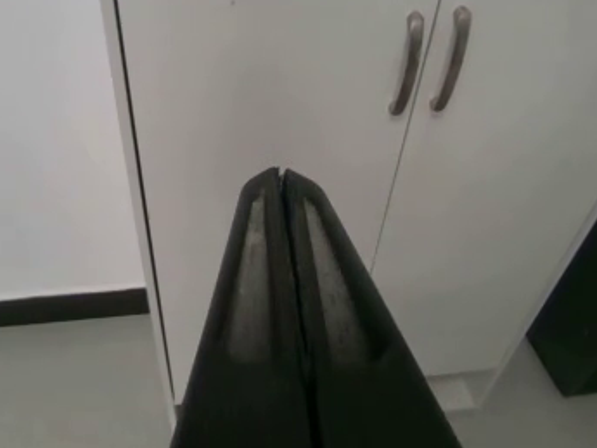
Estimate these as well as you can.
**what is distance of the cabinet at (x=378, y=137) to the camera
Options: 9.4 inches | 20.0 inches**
20.0 inches

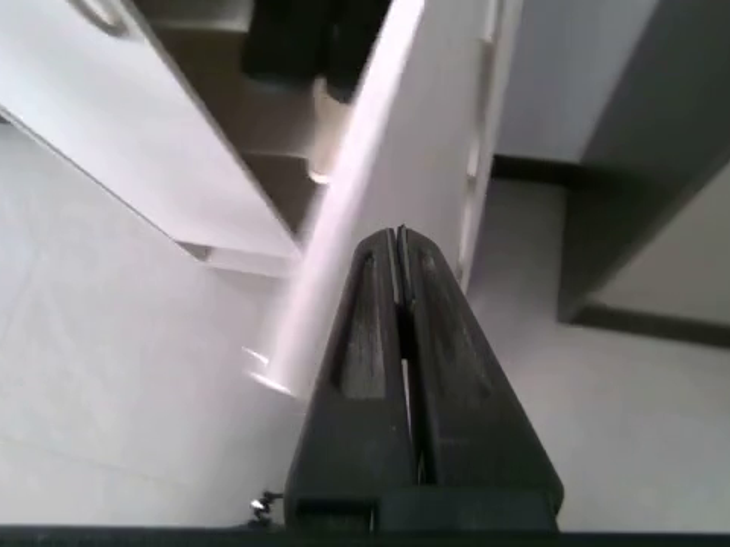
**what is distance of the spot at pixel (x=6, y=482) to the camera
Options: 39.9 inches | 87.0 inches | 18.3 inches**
39.9 inches

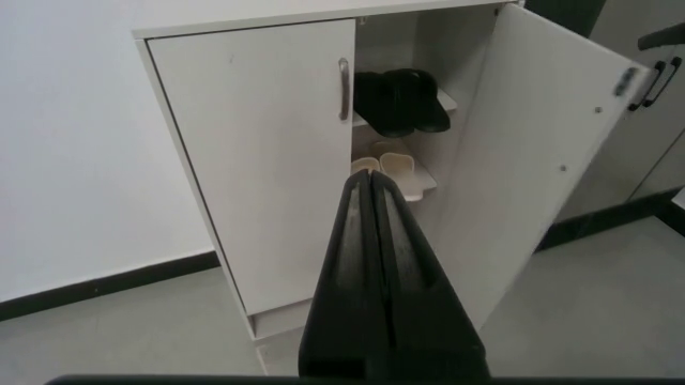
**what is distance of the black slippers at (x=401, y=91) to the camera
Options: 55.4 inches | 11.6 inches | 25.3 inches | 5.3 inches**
25.3 inches

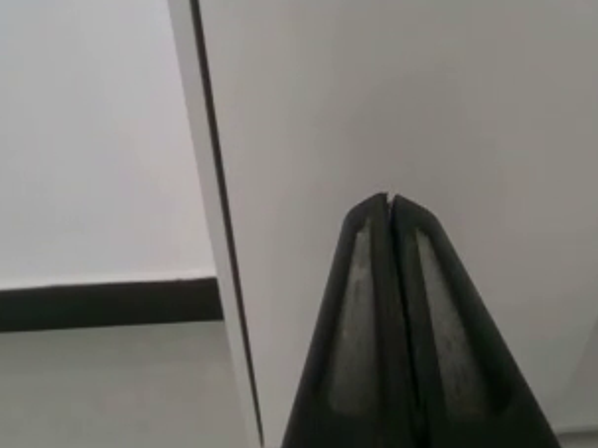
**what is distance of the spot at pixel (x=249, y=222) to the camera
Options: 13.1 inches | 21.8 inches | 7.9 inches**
13.1 inches

